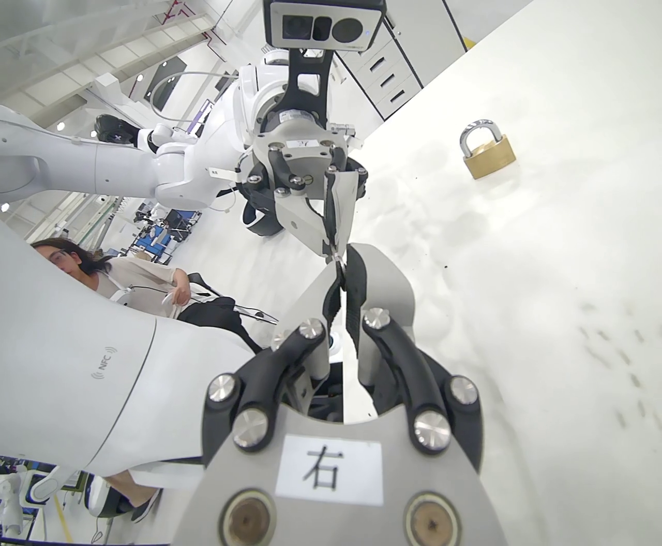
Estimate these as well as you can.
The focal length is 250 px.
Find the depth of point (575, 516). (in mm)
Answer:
113 millimetres
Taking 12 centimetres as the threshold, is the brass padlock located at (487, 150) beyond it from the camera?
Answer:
Yes
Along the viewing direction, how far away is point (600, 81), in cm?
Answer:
21.3 centimetres
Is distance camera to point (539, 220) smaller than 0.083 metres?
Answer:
No
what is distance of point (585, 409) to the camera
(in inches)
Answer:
5.2 inches
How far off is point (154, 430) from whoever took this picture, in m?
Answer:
0.285 metres
